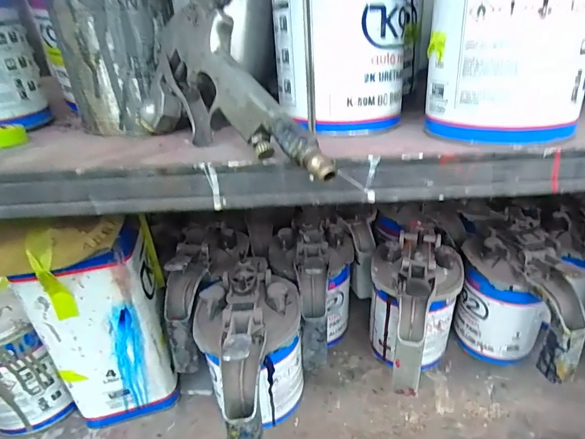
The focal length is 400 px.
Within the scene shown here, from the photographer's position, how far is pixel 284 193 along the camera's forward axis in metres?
0.256

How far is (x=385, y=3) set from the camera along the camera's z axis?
278 millimetres

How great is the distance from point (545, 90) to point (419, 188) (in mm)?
96

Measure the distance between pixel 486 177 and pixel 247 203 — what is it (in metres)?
0.154

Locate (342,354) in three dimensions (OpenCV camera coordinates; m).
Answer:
(0.068, 0.182, 0.524)

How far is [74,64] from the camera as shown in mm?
349

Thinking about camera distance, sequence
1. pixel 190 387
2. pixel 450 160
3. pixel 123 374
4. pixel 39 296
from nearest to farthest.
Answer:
1. pixel 450 160
2. pixel 39 296
3. pixel 123 374
4. pixel 190 387

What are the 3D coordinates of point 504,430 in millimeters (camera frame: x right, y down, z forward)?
(232, 231, 408)

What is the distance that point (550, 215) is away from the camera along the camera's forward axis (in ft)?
1.678

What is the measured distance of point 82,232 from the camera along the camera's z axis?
0.358 metres

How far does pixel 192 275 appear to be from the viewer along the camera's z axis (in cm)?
47.7

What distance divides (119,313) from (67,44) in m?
0.238

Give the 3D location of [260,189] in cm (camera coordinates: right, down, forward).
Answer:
(-2.0, -1.9, 25.6)

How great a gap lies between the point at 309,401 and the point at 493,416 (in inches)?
8.45

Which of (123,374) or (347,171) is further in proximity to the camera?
(123,374)

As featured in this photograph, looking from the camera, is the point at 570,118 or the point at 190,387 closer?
the point at 570,118

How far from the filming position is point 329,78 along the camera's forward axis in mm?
294

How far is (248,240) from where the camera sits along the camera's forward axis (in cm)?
53.4

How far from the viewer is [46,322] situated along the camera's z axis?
38.4 centimetres

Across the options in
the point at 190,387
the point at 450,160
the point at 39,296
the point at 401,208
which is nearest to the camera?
the point at 450,160

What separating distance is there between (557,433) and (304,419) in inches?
10.87

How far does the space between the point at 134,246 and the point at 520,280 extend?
410 millimetres

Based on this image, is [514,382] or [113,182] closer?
[113,182]
